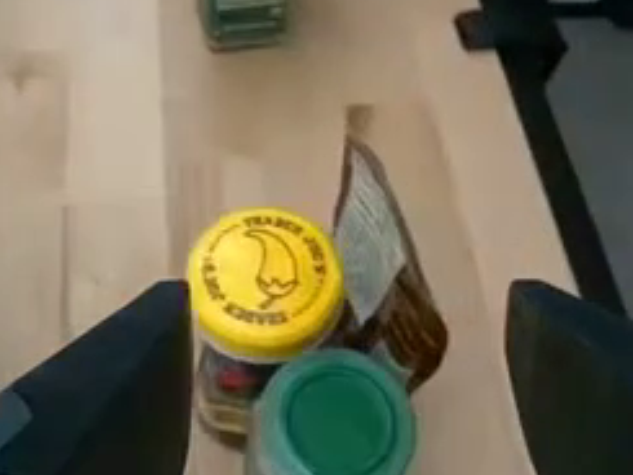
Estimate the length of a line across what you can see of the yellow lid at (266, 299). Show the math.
True span ≈ 4.8 cm
Opposite edges: (266, 210), (266, 360)
Span in pixels = 360 − 210 = 150 px
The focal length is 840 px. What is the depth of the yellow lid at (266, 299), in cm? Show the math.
Distance from the camera = focal length × true span ÷ span in pixels = 840 × 4.8 ÷ 150 = 26.9 cm
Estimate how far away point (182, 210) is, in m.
0.395
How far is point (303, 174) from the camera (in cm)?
41.1
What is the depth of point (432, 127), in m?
0.434
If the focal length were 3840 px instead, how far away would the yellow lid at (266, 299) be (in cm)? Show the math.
Distance from the camera = focal length × true span ÷ span in pixels = 3840 × 4.8 ÷ 150 = 122.9 cm
